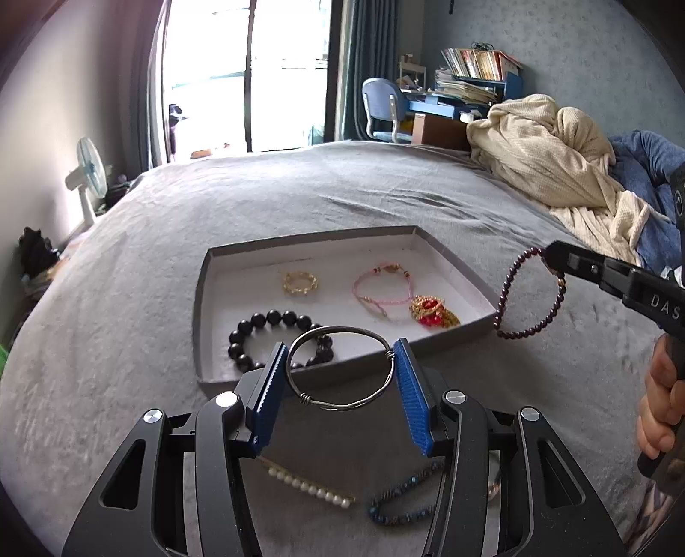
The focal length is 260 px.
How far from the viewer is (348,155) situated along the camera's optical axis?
87.7cm

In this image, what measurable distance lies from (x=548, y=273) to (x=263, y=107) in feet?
8.79

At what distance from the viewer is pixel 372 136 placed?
4.936 ft

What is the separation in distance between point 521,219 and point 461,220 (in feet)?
0.92

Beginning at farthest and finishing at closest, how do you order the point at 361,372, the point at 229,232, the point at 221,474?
the point at 229,232, the point at 361,372, the point at 221,474

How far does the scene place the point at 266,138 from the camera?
7.549 feet

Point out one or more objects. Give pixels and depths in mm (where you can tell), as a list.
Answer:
- pink cord bracelet [383,287]
- small gold ring bracelet [300,283]
- cream blanket [552,167]: 659 mm
- dark red bead bracelet [529,296]
- blue bead bracelet [403,499]
- thin silver bangle [338,366]

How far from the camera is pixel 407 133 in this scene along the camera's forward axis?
4.458 feet

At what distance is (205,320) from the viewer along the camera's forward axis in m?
0.22

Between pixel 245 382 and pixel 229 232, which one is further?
pixel 229 232

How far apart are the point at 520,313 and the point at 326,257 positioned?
265 mm

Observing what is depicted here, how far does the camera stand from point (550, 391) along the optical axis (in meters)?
0.19

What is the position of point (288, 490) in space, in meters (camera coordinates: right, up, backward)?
(-0.034, -0.131, -0.126)

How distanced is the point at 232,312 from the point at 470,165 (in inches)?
47.01

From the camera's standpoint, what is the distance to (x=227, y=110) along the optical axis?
2071mm

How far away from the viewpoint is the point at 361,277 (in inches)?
12.45

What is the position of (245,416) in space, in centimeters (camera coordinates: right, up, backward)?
(-3.1, -4.2, -7.2)

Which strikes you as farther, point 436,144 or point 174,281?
point 436,144
